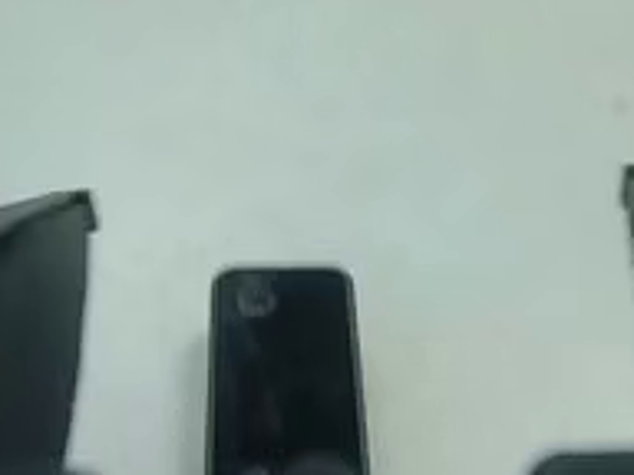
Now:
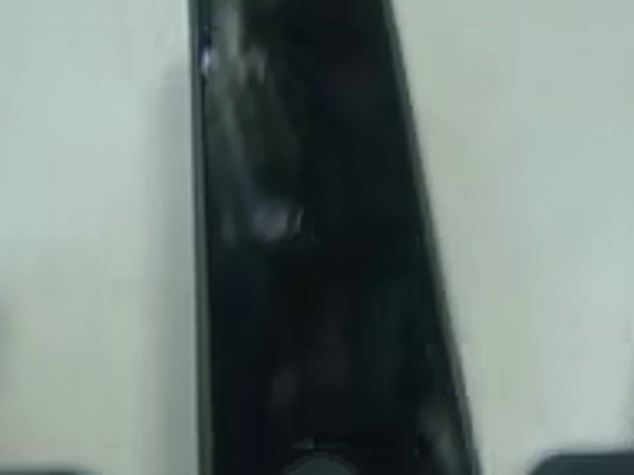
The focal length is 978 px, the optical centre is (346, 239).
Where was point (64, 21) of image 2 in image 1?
[124, 301]
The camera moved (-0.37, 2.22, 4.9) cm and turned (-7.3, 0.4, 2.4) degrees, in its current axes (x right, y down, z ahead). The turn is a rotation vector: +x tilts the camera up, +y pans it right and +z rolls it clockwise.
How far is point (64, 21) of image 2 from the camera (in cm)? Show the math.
Match in image 1: (124, 301)
Lens distortion: small
Corrected for the turn = (124, 301) rotated by (7.3, -0.4, -2.4) degrees = (117, 186)
Parallax in y = 186 - 21 = 165 px
Pixels from centre = 186 - 239 = -53 px
Depth = (focal length * move down - pixels from centre * move ahead) / parallax = (978 * 2.22 - (-53) * 4.9) / 165 = (2171.16 - (-259.7)) / 165 = 2430.86 / 165 = 14.7 cm
